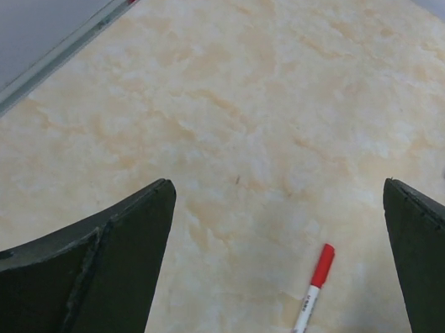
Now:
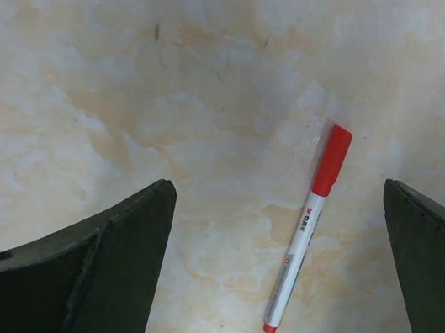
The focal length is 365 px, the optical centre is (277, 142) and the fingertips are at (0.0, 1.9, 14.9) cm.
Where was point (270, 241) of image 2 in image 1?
[280, 321]
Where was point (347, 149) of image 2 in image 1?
[332, 260]
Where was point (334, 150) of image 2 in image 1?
[325, 259]
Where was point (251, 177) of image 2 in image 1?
[273, 270]
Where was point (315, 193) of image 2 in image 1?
[313, 285]
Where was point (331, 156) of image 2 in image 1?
[322, 263]
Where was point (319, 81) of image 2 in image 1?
[316, 219]
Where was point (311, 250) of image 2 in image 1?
[308, 332]
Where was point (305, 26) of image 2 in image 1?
[310, 190]
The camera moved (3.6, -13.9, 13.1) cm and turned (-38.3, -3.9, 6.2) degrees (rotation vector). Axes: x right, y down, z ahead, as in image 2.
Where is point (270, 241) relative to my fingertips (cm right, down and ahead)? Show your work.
In image 1: (280, 321)
Lens distortion: small
With the camera's turn undone = (280, 321) rotated by (38.3, 3.9, -6.2) degrees = (309, 61)
Shift in y = 61 − 241 = -180 px
Pixels from centre = 61 − 142 = -81 px
Depth = (focal length × move down − pixels from centre × move ahead) / shift = (365 × (-13.9) − (-81) × 13.1) / (-180) = (-5073.5 − (-1061.1)) / (-180) = -4012.4 / (-180) = 22.3 cm
Right of the camera = (x − centre x) × depth / focal length = (270 − 277) × 22.3 / 365 = -0.4 cm
Down from the camera = (y − centre y) × depth / focal length = (241 − 142) × 22.3 / 365 = 6.0 cm
Offset = (right, down, depth) − fingertips = (-0.4, 6.0, 22.3) − (0.0, 1.9, 14.9) = (-0.4, 4.1, 7.4) cm
Is that point where the fingertips would close? no
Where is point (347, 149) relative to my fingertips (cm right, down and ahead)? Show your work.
In image 1: (332, 260)
Lens distortion: small
With the camera's turn undone = (332, 260) rotated by (38.3, 3.9, -6.2) degrees = (359, -2)
Shift in y = -2 − 149 = -151 px
Pixels from centre = -2 − 142 = -144 px
Depth = (focal length × move down − pixels from centre × move ahead) / shift = (365 × (-13.9) − (-144) × 13.1) / (-151) = (-5073.5 − (-1886.4)) / (-151) = -3187.1 / (-151) = 21.1 cm
Right of the camera = (x − centre x) × depth / focal length = (347 − 277) × 21.1 / 365 = 4.0 cm
Down from the camera = (y − centre y) × depth / focal length = (149 − 142) × 21.1 / 365 = 0.4 cm
Offset = (right, down, depth) − fingertips = (4.0, 0.4, 21.1) − (0.0, 1.9, 14.9) = (4.0, -1.5, 6.2) cm
Is that point where the fingertips would close? no
